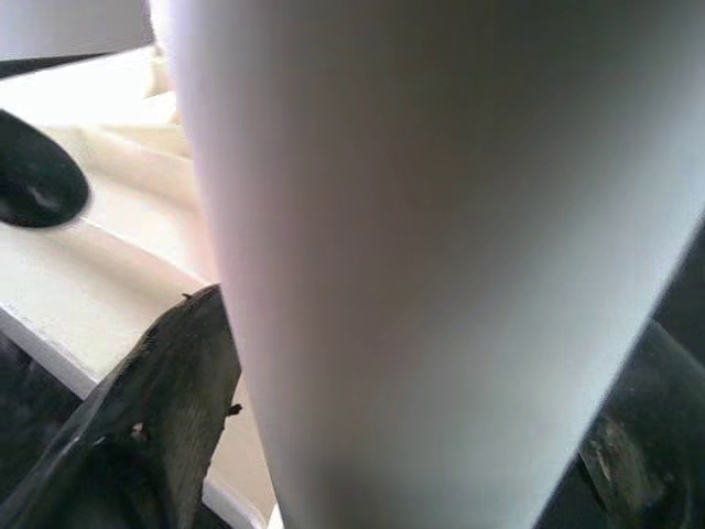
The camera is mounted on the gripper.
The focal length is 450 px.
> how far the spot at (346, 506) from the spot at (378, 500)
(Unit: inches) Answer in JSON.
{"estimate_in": 0.2}
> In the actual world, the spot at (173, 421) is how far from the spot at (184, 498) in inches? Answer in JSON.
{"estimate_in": 0.5}
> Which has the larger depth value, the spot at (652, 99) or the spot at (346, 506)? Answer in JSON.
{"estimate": "spot at (346, 506)"}
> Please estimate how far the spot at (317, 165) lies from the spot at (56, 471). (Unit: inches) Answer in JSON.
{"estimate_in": 1.9}
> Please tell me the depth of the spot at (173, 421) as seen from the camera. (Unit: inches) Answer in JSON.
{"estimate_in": 2.5}
